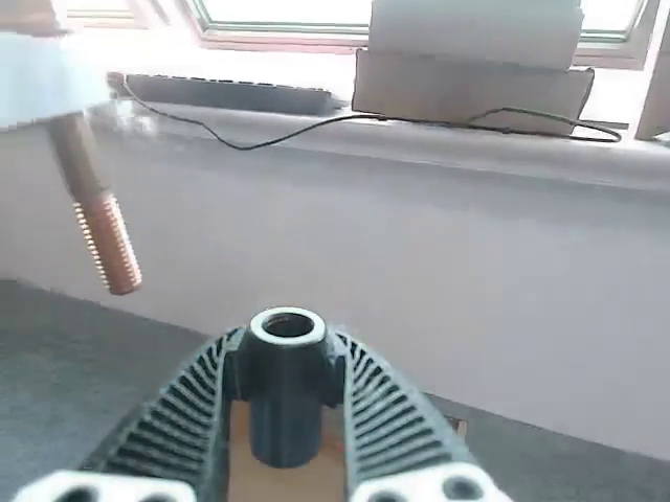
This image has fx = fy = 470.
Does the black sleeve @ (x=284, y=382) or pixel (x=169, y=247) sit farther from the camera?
pixel (x=169, y=247)

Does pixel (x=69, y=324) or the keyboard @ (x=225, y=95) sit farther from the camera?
pixel (x=69, y=324)

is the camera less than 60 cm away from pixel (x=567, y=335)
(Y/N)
Y

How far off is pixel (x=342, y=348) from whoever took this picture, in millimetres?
around 113 mm

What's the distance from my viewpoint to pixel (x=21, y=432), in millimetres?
around 412 mm

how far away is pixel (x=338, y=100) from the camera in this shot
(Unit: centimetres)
around 39.3 cm

